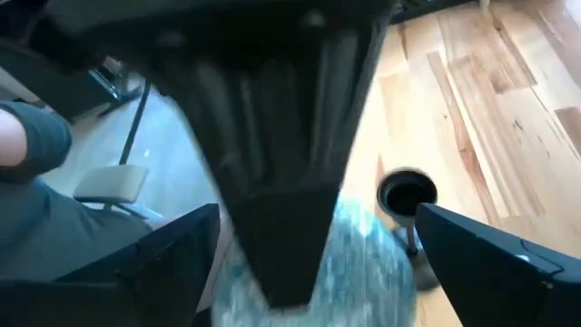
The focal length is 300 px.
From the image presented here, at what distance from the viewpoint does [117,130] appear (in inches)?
86.76

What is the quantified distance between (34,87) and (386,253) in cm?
304.4

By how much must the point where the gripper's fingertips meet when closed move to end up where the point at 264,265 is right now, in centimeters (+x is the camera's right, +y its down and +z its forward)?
(-1.9, 0.9, -3.1)

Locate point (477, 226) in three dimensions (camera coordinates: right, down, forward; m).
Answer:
(0.052, 0.018, 0.084)

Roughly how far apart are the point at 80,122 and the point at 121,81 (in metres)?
0.49

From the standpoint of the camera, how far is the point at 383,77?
433mm

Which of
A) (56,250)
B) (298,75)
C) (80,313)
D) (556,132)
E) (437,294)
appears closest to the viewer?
(80,313)

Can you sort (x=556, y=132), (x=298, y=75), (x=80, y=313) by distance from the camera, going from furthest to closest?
(x=556, y=132), (x=298, y=75), (x=80, y=313)

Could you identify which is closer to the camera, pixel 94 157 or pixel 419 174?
pixel 419 174

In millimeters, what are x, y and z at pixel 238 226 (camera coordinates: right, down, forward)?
(-14, 16, 73)

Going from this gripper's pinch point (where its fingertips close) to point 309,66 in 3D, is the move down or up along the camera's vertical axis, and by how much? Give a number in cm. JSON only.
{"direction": "up", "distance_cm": 4.0}

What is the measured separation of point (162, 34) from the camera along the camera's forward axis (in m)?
0.05

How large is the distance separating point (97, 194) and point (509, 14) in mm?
877

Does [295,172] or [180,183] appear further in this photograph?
[180,183]

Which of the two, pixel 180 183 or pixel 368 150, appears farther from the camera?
pixel 180 183

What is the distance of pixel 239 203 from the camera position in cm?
7.1

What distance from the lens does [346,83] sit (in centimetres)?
6.6

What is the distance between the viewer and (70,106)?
2.46 m

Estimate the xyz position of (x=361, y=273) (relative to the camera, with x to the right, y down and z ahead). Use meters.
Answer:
(0.024, 0.041, 0.107)

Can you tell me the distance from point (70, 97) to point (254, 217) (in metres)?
3.00

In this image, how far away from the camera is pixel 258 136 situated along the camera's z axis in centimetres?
6.9

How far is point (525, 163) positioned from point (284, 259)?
0.34 metres

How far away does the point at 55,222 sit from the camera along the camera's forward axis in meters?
0.46

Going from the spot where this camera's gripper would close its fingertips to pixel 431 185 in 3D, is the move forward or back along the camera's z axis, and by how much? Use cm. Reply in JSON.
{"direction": "forward", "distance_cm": 5.6}

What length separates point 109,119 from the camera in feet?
7.62

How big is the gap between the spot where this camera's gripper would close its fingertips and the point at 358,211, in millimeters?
20

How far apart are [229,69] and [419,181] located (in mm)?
142
